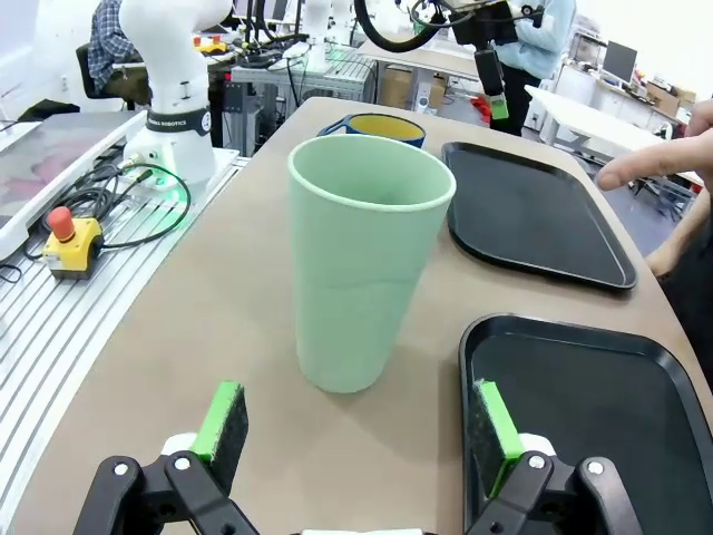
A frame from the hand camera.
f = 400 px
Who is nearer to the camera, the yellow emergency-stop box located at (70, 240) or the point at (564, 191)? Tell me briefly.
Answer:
The yellow emergency-stop box located at (70, 240), I think.
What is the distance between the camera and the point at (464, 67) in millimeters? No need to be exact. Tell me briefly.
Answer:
Approximately 1547 mm.
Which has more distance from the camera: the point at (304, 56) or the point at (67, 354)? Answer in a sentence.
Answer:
The point at (304, 56) is deeper.
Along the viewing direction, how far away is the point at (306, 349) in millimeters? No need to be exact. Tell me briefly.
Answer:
Estimated at 261 mm.
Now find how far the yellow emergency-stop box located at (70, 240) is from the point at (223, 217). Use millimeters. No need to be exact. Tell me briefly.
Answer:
Close to 267 mm.
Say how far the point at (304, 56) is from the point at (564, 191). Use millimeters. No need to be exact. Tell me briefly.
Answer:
Estimated: 1322 mm.
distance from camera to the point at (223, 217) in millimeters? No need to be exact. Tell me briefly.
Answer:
427 mm, roughly.
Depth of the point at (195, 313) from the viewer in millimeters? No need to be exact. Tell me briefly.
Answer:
Estimated at 319 mm.
